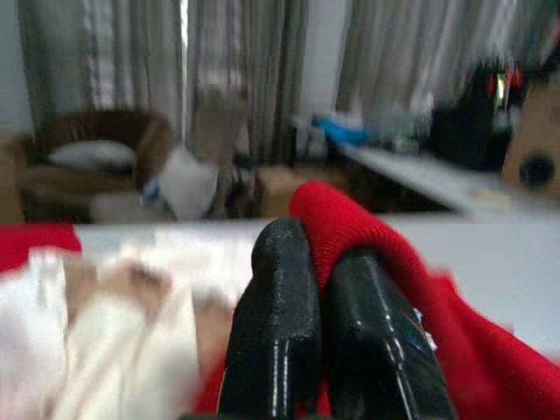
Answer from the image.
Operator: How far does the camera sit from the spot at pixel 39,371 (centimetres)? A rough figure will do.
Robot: 24 centimetres
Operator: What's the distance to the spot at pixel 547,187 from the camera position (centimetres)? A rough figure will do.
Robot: 102 centimetres
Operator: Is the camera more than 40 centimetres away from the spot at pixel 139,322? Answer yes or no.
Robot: no
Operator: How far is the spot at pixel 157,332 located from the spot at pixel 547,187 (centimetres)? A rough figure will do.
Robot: 114 centimetres
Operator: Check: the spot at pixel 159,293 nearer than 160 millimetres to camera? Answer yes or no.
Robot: no
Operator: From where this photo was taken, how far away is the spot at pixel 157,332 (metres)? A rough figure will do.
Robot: 0.31 metres
